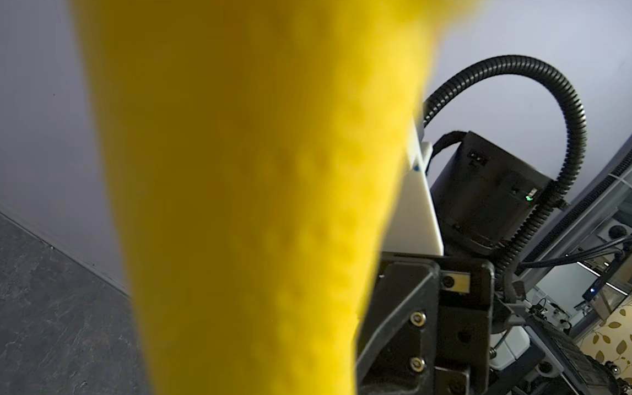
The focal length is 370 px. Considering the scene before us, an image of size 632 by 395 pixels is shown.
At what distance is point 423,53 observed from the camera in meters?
0.064

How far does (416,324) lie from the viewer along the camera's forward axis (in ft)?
0.521

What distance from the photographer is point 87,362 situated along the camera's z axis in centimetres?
46.7

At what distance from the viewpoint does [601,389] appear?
70.7 centimetres

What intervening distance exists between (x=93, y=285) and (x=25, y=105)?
1.006 ft

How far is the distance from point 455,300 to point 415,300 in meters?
0.040

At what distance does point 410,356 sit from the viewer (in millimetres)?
161

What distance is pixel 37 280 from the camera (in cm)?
52.1

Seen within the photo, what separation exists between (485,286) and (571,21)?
598 mm

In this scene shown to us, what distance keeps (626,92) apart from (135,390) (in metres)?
0.852

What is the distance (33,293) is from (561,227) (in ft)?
2.802

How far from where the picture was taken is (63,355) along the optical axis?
17.90 inches

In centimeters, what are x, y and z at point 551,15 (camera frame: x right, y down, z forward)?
(34.3, -24.6, 61.5)

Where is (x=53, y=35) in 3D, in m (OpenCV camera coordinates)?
(-0.419, -0.239, 0.587)

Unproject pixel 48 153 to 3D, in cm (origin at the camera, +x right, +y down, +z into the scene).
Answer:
(-47.0, -7.0, 62.3)

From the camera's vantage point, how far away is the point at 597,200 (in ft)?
2.159

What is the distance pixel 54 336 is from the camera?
0.467m

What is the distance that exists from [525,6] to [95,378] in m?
0.791
